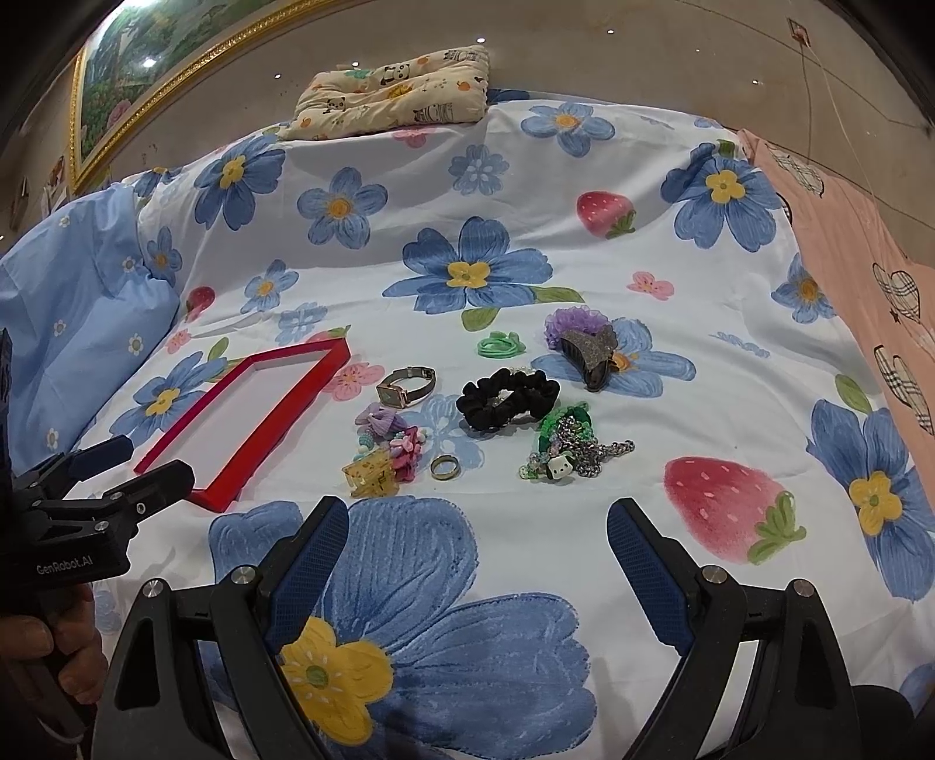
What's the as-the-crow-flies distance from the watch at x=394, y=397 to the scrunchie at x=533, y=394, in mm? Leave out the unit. 142
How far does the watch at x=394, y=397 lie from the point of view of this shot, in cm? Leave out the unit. 36.2
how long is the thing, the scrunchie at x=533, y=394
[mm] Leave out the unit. 92
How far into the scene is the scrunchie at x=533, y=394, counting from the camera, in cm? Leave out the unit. 31.1
